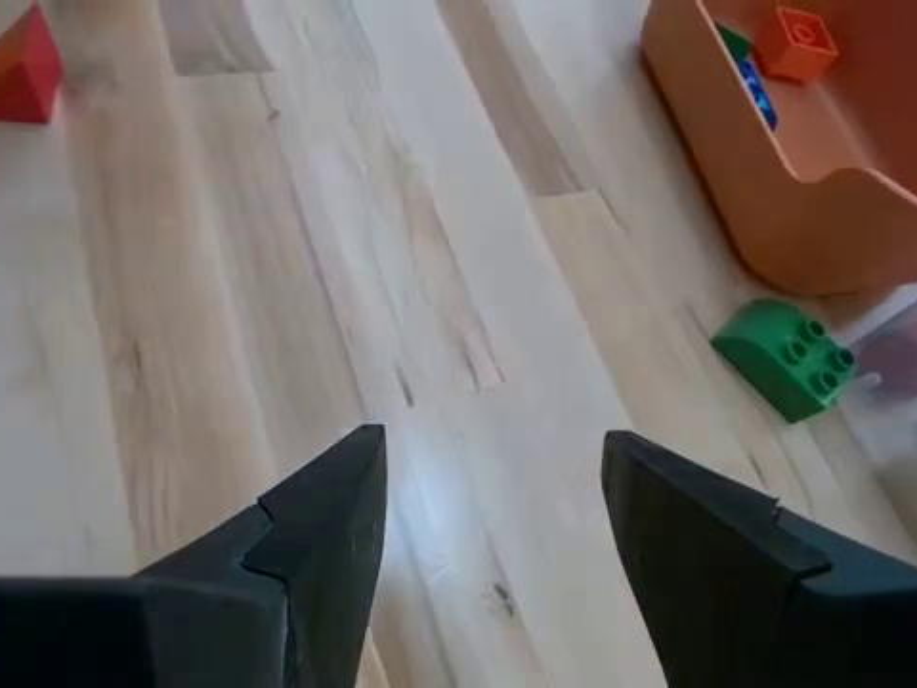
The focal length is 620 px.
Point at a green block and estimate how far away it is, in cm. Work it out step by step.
Pixel: (774, 344)
Endpoints: (741, 309), (831, 400)
Size in the image = sqrt((831 - 741)^2 + (400 - 309)^2) = 128 px
Actual size: about 5.0 cm
Depth = focal length * actual size / size in the image = 620 * 5.0 / 128 = 24.2 cm
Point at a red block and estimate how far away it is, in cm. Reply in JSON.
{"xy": [20, 67], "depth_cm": 21.5}
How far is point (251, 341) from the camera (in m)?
0.215
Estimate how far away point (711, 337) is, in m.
0.265
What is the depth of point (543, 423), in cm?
22.9
